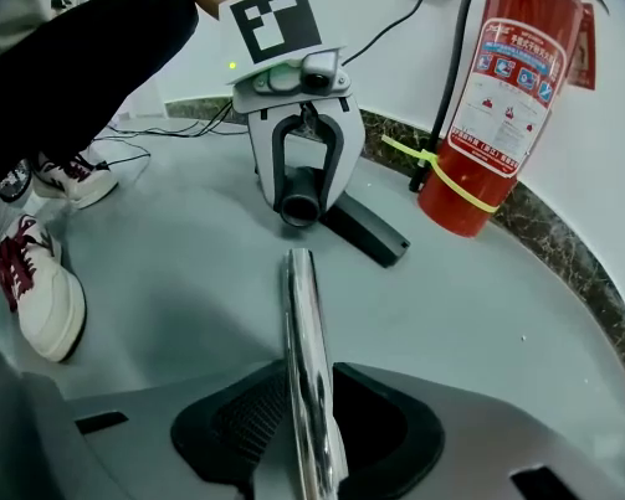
The z-distance from the camera to the spot at pixel column 374, row 334 is 6.3 in.
Between the spot at pixel column 363, row 169 and the spot at pixel column 231, row 209, the one that comes first in depth is the spot at pixel column 231, row 209.
Along the camera's viewing axis, the spot at pixel column 467, row 194 is 8.8 in out.
Seen from the camera, of the spot at pixel column 400, row 238 and the spot at pixel column 317, row 108 the further one is the spot at pixel column 400, row 238.
The range from the camera to the spot at pixel column 249, row 318 is 6.3 in.
